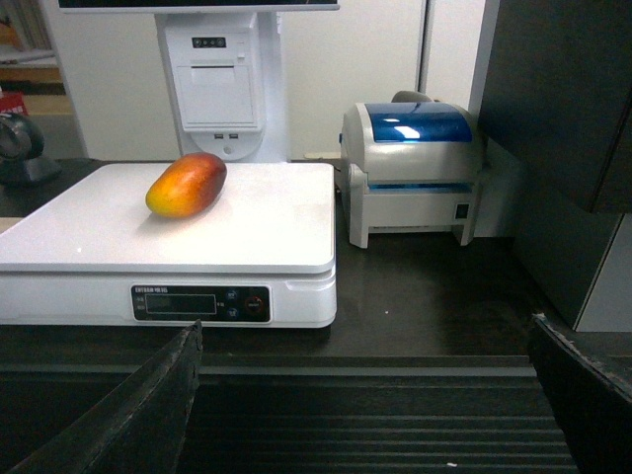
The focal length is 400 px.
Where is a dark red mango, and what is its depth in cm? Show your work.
Location: (187, 185)
Endpoints: (168, 167), (208, 207)
Size in pixels = √((208 - 168)² + (207 - 167)²) = 57 px
True size ≈ 5.9 cm
Distance from the camera = focal length × true size / size in pixels = 400 × 5.9 / 57 = 41.4 cm
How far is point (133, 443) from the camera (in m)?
0.069
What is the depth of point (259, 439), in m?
0.431
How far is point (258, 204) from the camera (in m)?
0.478
